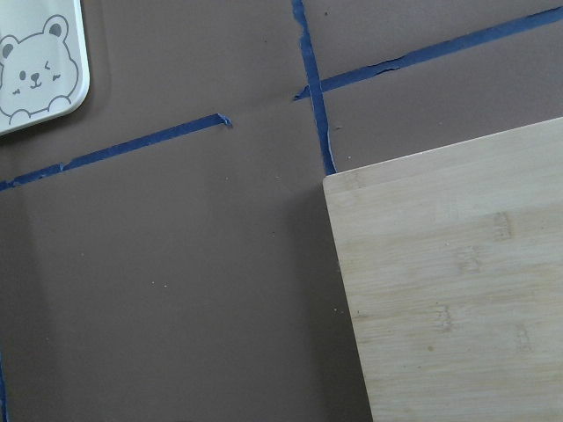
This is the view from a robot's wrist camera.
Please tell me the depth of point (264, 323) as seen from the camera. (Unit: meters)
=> 0.35 meters
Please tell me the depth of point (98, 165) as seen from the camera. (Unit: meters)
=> 0.40 meters
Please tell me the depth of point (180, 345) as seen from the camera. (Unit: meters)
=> 0.37 meters
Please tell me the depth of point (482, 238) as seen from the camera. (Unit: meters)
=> 0.28 meters
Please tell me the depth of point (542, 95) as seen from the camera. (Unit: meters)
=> 0.29 meters
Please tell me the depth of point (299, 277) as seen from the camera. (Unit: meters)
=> 0.34 meters
